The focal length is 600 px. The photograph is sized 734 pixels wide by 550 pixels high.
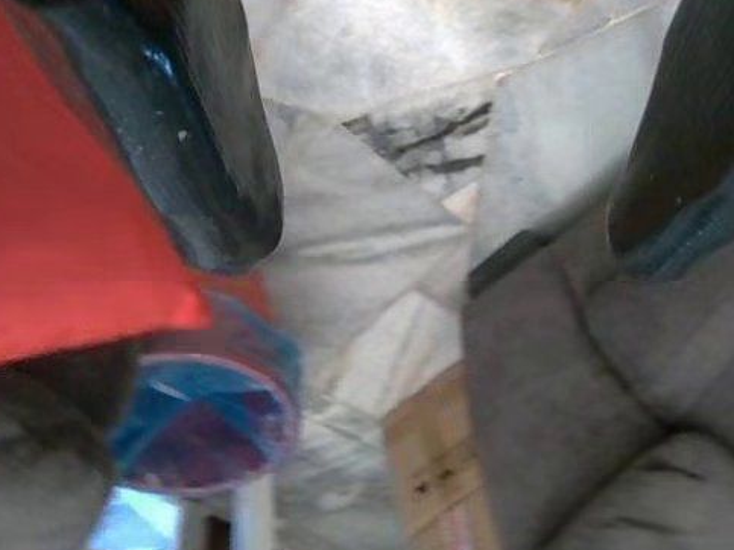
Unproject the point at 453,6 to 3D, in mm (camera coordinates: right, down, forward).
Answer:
(107, -333, 730)

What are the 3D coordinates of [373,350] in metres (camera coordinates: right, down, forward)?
(0.012, 0.135, 1.086)

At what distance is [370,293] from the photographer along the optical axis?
1003mm

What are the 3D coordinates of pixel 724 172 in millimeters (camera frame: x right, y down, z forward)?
(41, -12, 65)

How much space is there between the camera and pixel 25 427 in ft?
1.15

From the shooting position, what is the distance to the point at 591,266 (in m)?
0.78

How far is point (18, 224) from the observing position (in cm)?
31.2

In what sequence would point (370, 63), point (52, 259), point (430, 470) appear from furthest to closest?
point (430, 470) → point (370, 63) → point (52, 259)

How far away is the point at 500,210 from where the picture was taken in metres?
0.93

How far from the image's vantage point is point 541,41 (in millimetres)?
768

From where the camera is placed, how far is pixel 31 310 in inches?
12.52

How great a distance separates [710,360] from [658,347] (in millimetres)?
52

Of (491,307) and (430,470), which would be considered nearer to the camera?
(491,307)

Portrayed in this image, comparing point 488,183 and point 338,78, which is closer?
point 338,78

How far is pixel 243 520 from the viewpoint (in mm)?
1008

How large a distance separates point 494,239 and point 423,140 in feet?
0.72

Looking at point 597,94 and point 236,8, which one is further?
point 597,94

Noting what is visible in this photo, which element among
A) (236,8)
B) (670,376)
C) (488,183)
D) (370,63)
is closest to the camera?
(236,8)

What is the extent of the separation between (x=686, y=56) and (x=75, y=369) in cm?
42.1

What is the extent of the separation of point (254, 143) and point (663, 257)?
60mm

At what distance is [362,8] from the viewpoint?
72.1 centimetres

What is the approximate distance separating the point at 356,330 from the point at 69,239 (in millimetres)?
742

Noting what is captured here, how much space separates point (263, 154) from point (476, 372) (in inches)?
30.98
